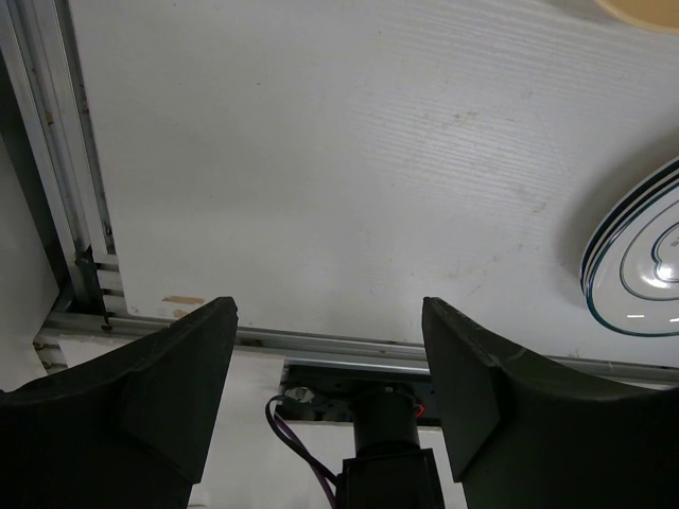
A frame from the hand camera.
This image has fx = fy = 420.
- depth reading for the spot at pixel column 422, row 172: 25.7 cm
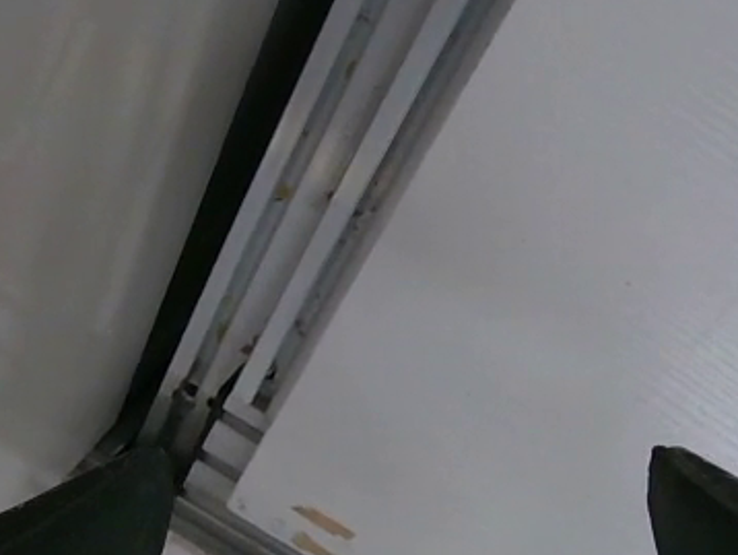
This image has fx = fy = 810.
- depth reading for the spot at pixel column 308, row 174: 35.8 cm
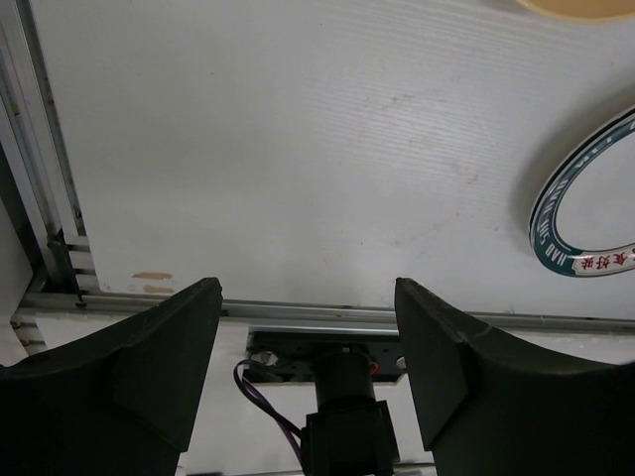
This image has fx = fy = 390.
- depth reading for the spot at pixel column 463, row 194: 30.3 cm
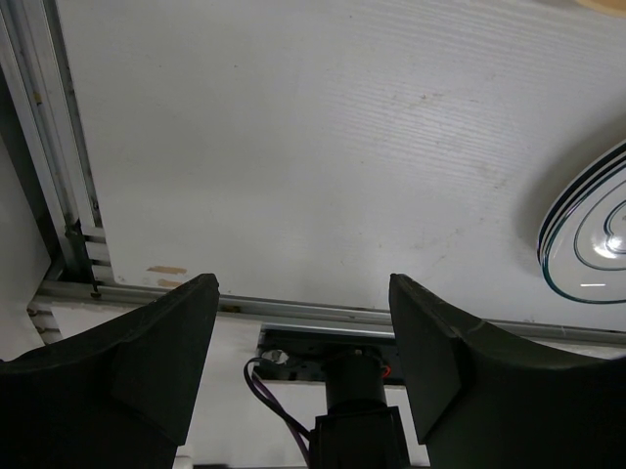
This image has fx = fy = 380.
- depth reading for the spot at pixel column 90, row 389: 6.7 cm
